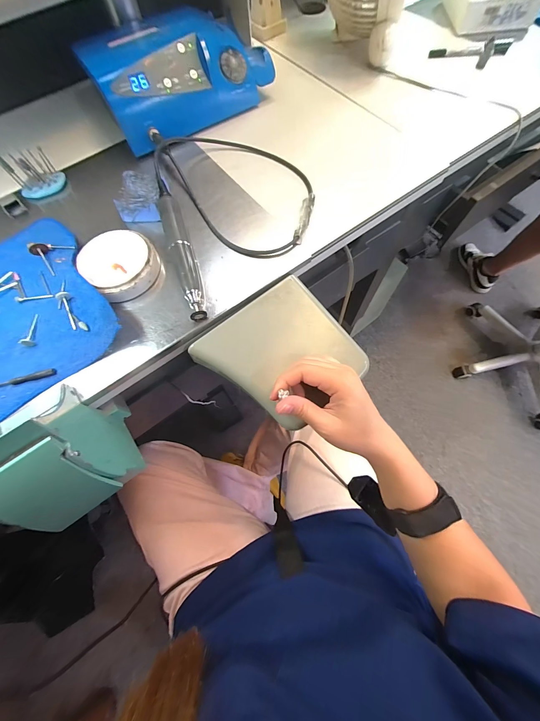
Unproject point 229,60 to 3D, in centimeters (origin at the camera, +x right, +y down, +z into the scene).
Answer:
(-6.1, -45.1, 41.2)

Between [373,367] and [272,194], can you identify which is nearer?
[272,194]

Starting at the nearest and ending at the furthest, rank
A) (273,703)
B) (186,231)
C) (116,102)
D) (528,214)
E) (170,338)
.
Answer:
(273,703)
(170,338)
(186,231)
(116,102)
(528,214)

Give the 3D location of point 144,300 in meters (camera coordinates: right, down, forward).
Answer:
(-0.149, -0.071, 0.326)

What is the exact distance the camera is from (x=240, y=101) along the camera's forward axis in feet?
1.435

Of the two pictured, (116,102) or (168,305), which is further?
(116,102)

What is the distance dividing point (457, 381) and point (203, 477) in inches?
42.92

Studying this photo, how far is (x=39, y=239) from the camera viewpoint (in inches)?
14.51

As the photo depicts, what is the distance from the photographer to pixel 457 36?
51.8cm

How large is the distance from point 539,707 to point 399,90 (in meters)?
0.734

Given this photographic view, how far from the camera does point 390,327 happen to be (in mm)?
1233

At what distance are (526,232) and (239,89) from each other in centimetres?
126.6

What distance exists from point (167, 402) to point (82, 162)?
421 mm

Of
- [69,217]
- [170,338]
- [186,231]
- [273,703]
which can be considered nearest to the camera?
[273,703]

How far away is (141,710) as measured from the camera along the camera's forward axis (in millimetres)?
203

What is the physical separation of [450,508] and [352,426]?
0.406 ft

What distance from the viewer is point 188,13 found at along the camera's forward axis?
42.6 cm

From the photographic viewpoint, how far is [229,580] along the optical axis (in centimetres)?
38.5

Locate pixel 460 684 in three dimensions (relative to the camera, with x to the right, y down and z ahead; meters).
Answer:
(0.123, 0.209, 0.177)

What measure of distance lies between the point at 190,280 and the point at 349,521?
1.353 feet

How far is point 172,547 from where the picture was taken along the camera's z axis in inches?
18.68

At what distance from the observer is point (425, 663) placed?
19.5cm
